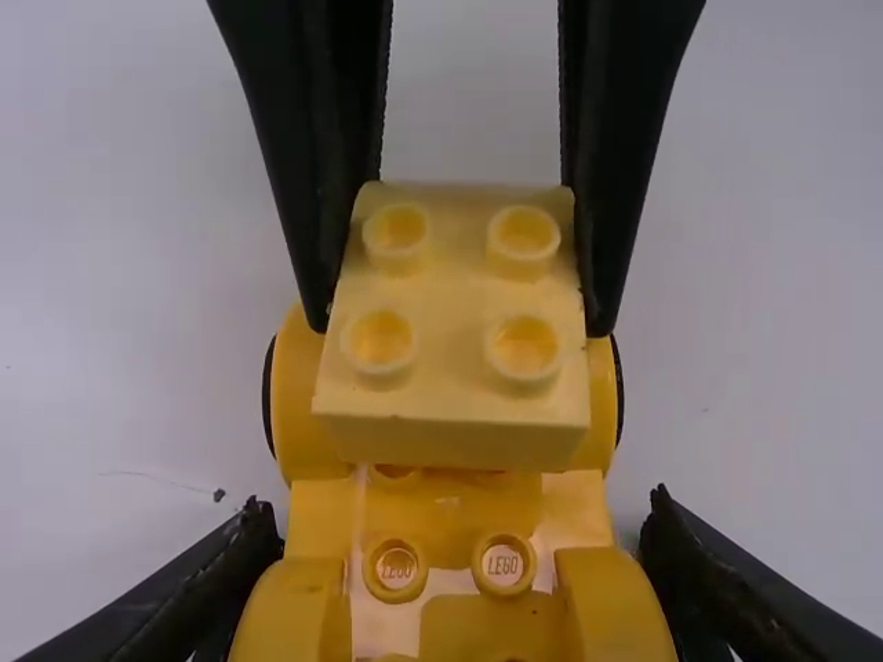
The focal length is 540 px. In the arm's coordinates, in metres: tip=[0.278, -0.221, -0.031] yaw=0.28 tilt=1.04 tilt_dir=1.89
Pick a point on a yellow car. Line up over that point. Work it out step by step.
Yellow car: at (454, 517)
Where the gripper would land: (456, 531)
Offset right in the image ≈ 0.000 m
Offset up in the image ≈ -0.001 m
Image right, in the arm's axes = (cos(yaw), sin(yaw)) = (cos(0.28), sin(0.28)) = (0.961, 0.276)
Image up, in the arm's axes = (-sin(yaw), cos(yaw)) = (-0.276, 0.961)
Move = offset right × image right + offset up × image up = 0.000 × (0.961, 0.276) + (-0.001) × (-0.276, 0.961) = (0.000, -0.001) m
Goal = tip + move = (0.278, -0.221) + (0.000, -0.001) = (0.278, -0.222) m
Length of the move = √(0.000² + (-0.001)²) = 0.001 m
Lined up before moving (within 0.02 m)? 0.001 < 0.02, so yes
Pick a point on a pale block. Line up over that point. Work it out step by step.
Pale block: at (451, 317)
Where the gripper would land: (456, 531)
Offset right in the image ≈ 0.002 m
Offset up in the image ≈ 0.019 m
Image right, in the arm's axes = (cos(yaw), sin(yaw)) = (cos(0.28), sin(0.28)) = (0.961, 0.276)
Image up, in the arm's axes = (-sin(yaw), cos(yaw)) = (-0.276, 0.961)
Move = offset right × image right + offset up × image up = 0.002 × (0.961, 0.276) + 0.019 × (-0.276, 0.961) = (-0.003, 0.019) m
Goal = tip + move = (0.278, -0.221) + (-0.003, 0.019) = (0.275, -0.202) m
Length of the move = √((-0.003)² + 0.019²) = 0.019 m
Lined up before moving (within 0.02 m)? 0.019 < 0.02, so yes
